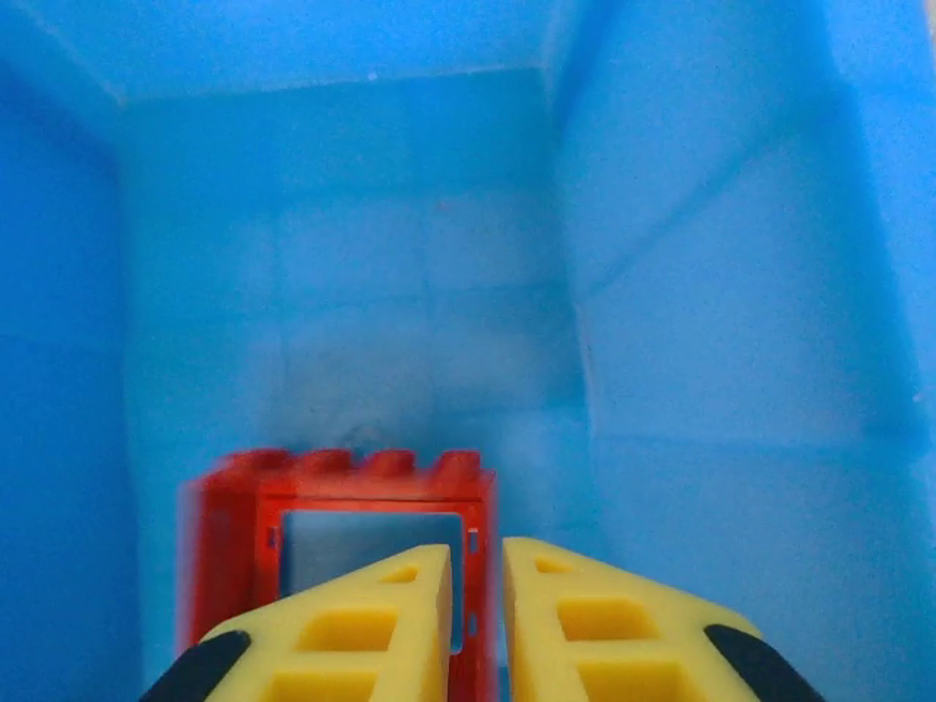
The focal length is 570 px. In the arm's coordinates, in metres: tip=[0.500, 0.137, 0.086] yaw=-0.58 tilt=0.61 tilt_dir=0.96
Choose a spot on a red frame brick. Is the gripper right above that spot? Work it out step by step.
Red frame brick: at (337, 486)
Where the gripper would land: (474, 552)
Gap right in the picture ≈ -0.026 m
Gap up in the picture ≈ 0.013 m
Picture right, in the arm's axes = (cos(yaw), sin(yaw)) = (cos(-0.58), sin(-0.58)) = (0.836, -0.548)
Picture up, in the arm's axes = (-sin(yaw), cos(yaw)) = (0.548, 0.836)
Move = gap right × picture right + gap up × picture up = -0.026 × (0.836, -0.548) + 0.013 × (0.548, 0.836) = (-0.015, 0.025) m
New position = tip + move = (0.500, 0.137) + (-0.015, 0.025) = (0.485, 0.162) m
Length of the move = √((-0.015)² + 0.025²) = 0.029 m
Lined up (within 0.02 m)? 0.029 ≥ 0.02, so no
